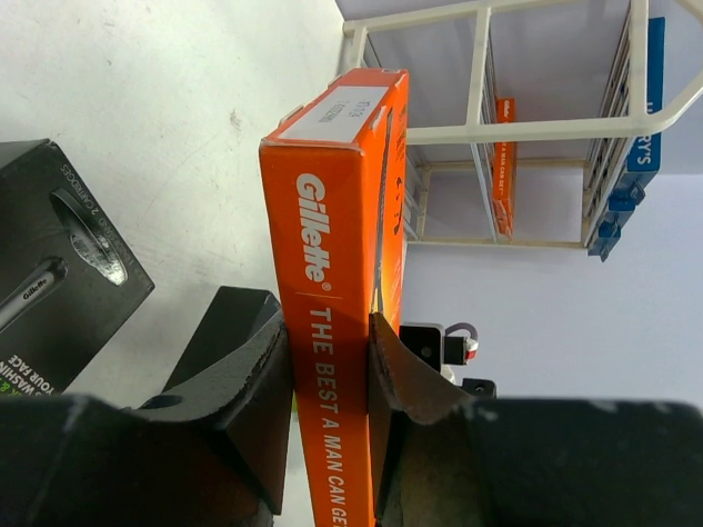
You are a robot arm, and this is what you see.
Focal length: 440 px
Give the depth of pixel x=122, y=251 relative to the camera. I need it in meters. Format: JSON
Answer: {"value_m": 0.237}
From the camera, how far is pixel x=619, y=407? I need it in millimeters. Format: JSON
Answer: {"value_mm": 33}
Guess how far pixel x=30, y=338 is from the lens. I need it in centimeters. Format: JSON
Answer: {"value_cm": 19.6}
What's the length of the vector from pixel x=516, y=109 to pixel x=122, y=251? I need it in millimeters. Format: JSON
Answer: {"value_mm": 709}
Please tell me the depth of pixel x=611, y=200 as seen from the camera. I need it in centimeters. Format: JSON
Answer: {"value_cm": 61.8}
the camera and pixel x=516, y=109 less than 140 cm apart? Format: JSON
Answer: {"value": true}
